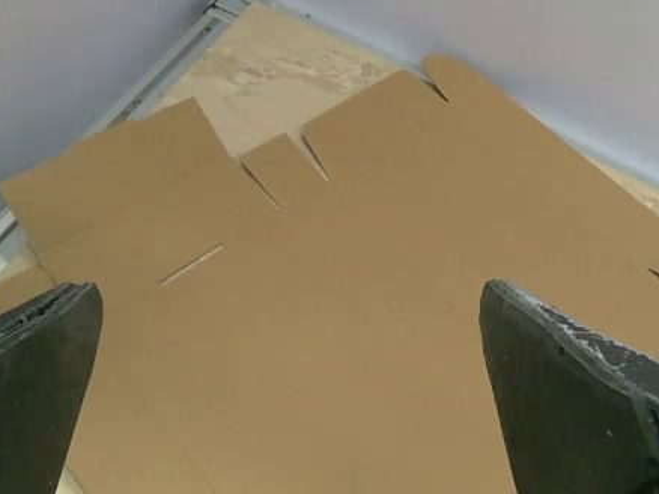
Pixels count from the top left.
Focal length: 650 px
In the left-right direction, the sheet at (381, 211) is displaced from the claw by 0.061 meters to the right.
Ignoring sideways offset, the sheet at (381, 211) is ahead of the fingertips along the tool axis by 0.288 meters.
